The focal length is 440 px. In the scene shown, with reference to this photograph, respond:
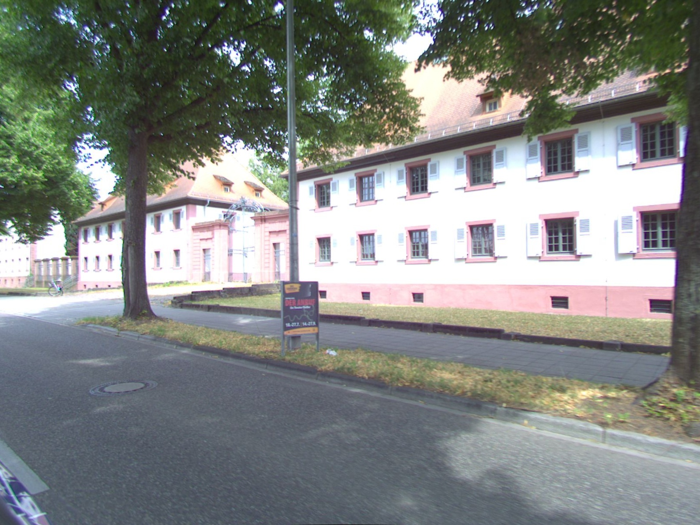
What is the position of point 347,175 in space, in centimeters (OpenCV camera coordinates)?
(-14, -450, 2322)

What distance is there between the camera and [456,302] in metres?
18.9

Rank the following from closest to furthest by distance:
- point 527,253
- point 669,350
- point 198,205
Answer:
point 669,350
point 527,253
point 198,205

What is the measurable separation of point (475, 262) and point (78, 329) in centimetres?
1439

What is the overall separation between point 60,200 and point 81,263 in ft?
69.1

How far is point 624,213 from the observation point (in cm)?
1501

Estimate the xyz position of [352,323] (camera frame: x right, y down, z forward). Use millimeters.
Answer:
(68, 1466, 10859)

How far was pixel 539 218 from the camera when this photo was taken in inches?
662

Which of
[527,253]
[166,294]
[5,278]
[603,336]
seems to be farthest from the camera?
[5,278]

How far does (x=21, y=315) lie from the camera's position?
14.1 meters

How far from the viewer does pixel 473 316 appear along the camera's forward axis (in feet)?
41.3

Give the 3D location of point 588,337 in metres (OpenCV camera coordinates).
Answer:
(4.21, 1.30, 7.73)

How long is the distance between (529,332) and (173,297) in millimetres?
16404

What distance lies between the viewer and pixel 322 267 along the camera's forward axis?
24248 millimetres

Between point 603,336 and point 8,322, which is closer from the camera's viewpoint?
point 603,336

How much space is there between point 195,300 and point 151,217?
2136 centimetres

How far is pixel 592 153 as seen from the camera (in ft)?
51.7

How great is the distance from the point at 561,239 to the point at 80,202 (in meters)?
29.2

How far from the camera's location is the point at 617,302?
1513 centimetres

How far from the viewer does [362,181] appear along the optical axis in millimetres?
22920

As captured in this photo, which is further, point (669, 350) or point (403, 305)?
point (403, 305)

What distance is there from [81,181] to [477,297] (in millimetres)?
26707
